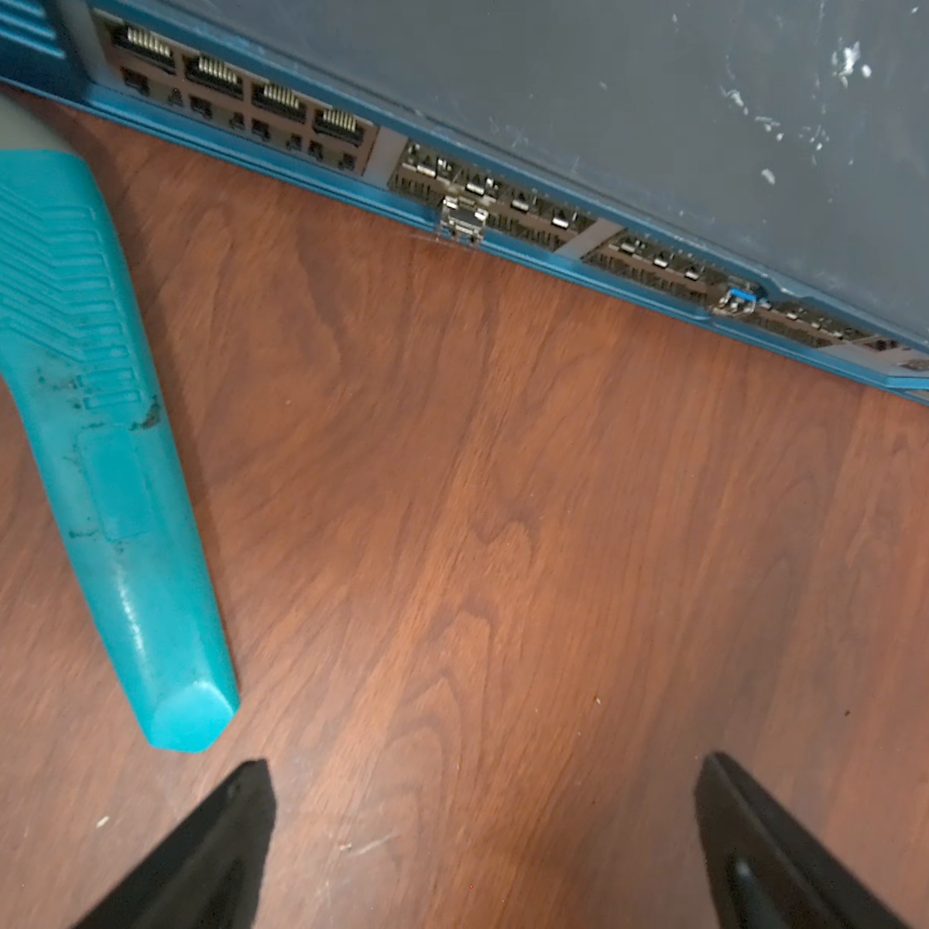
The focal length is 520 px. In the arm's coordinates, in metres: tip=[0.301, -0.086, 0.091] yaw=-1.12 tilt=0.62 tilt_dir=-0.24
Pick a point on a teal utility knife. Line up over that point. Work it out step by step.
Teal utility knife: pixel (79, 416)
Going straight down, the gripper lands at: (388, 648)
Error right in the image ≈ -0.076 m
Error up in the image ≈ 0.065 m
Image right, in the arm's axes = (cos(yaw), sin(yaw)) = (cos(-1.12), sin(-1.12)) = (0.436, -0.900)
Image up, in the arm's axes = (-sin(yaw), cos(yaw)) = (0.900, 0.436)
Move = error right × image right + error up × image up = -0.076 × (0.436, -0.900) + 0.065 × (0.900, 0.436) = (0.025, 0.097) m
Target = tip + move = (0.301, -0.086) + (0.025, 0.097) = (0.326, 0.011) m
Length of the move = √(0.025² + 0.097²) = 0.100 m
Lined up before moving (within 0.02 m)? 0.100 ≥ 0.02, so no
